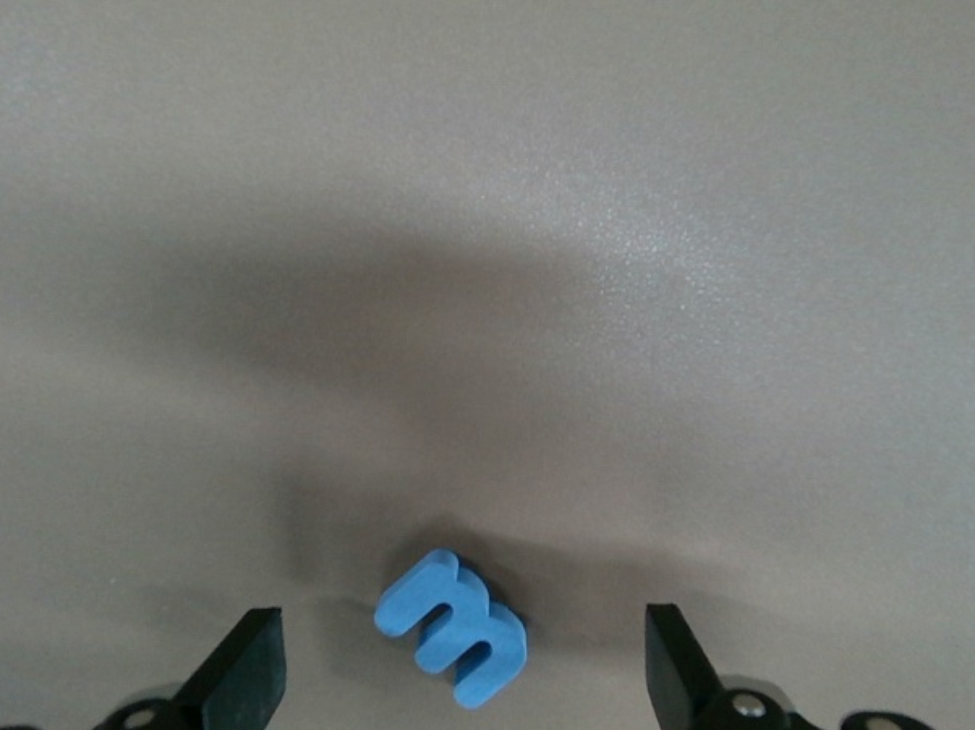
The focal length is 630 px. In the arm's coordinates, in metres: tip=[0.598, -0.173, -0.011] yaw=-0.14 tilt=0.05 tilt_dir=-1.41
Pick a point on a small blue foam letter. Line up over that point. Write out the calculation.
Small blue foam letter: at (475, 622)
Going straight down, the gripper lands at: (464, 619)
Offset right in the image ≈ 0.003 m
Offset up in the image ≈ 0.006 m
Image right, in the arm's axes = (cos(yaw), sin(yaw)) = (cos(-0.14), sin(-0.14)) = (0.990, -0.140)
Image up, in the arm's axes = (-sin(yaw), cos(yaw)) = (0.140, 0.990)
Move = offset right × image right + offset up × image up = 0.003 × (0.990, -0.140) + 0.006 × (0.140, 0.990) = (0.004, 0.006) m
New position = tip + move = (0.598, -0.173) + (0.004, 0.006) = (0.602, -0.167) m
Length of the move = √(0.004² + 0.006²) = 0.007 m
Lined up before moving (within 0.02 m)? 0.007 < 0.02, so yes
